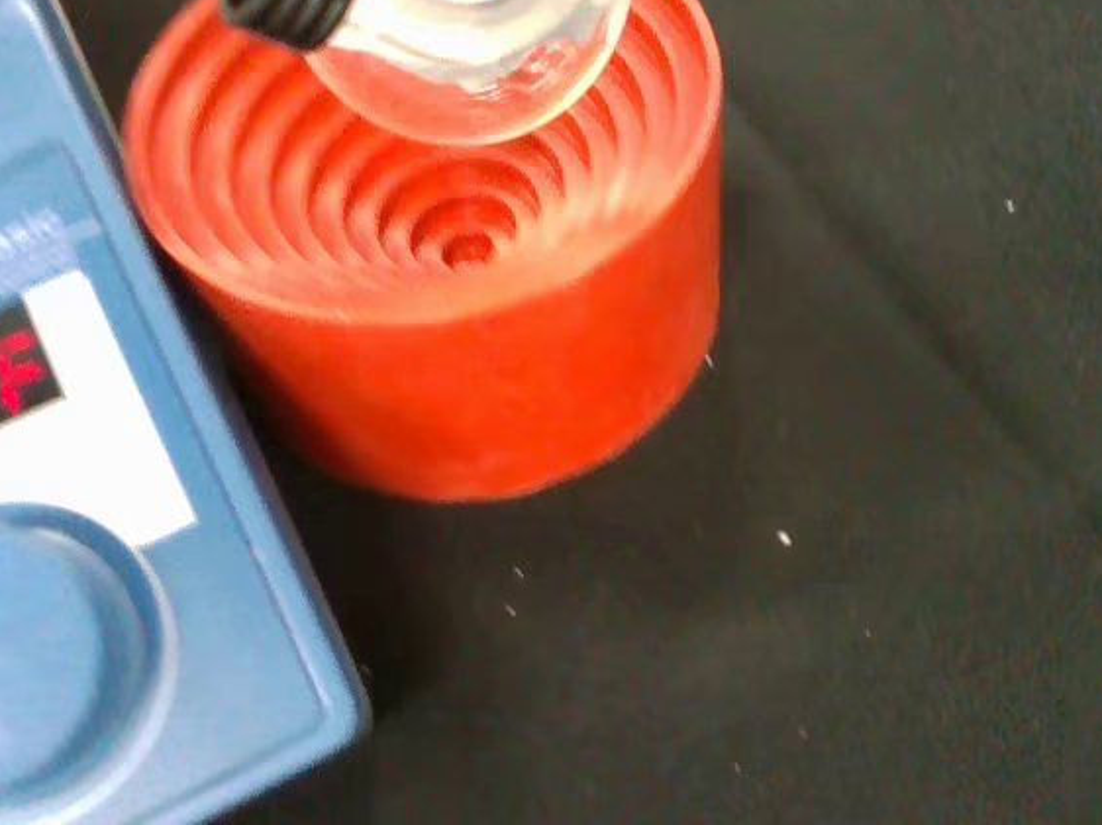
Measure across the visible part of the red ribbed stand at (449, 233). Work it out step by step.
Real size ≈ 8.5 cm
Edges: (172, 262), (721, 206)
Size in pixels = √((721 - 172)² + (262 - 206)²) = 552 px
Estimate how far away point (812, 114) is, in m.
0.245
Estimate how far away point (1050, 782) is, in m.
0.169
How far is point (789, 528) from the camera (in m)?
0.194
